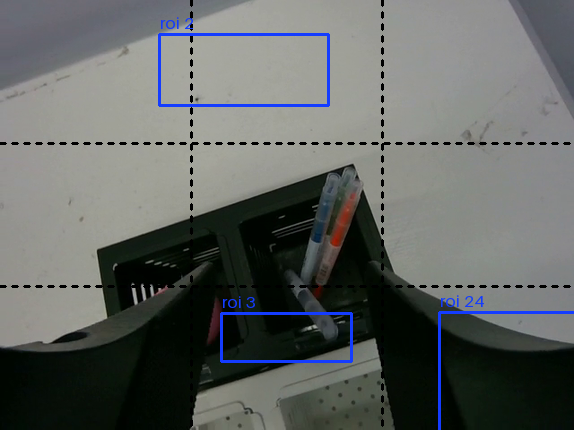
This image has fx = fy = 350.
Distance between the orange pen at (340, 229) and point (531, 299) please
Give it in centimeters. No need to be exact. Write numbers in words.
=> Twenty-two centimetres.
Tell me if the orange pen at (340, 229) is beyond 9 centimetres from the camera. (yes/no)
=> Yes.
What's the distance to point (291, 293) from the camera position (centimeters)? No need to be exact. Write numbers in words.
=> Thirty-three centimetres.
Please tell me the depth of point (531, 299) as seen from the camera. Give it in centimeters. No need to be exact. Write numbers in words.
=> Thirty-two centimetres.
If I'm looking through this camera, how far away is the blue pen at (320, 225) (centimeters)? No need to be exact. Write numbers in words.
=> Twenty-four centimetres.
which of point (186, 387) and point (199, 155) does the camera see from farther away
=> Point (199, 155).
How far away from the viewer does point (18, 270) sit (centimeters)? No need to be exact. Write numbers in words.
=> Thirty-nine centimetres.
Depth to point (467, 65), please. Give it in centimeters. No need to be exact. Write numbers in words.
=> Thirty-eight centimetres.
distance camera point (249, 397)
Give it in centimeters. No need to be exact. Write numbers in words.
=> Twenty-one centimetres.
